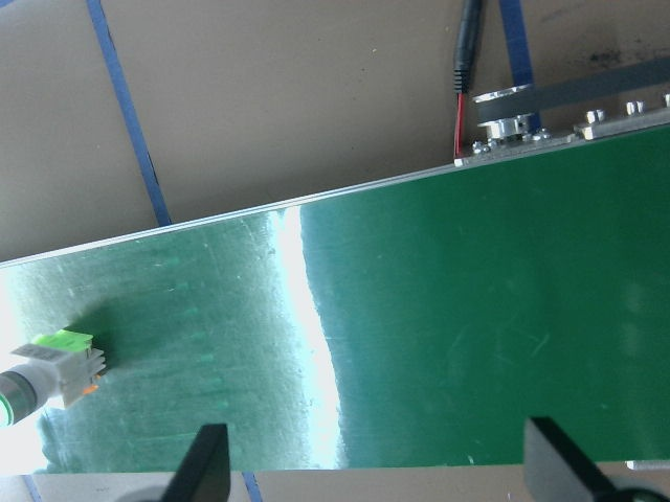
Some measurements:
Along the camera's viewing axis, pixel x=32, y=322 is 30.2 cm out.
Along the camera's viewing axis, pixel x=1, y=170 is 36.2 cm out.
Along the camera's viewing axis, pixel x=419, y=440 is 24.7 cm out.
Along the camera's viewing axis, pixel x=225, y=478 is 13.9 cm out.
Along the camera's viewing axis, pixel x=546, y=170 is 19.8 cm out.
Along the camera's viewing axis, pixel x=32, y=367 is 26.4 cm out.
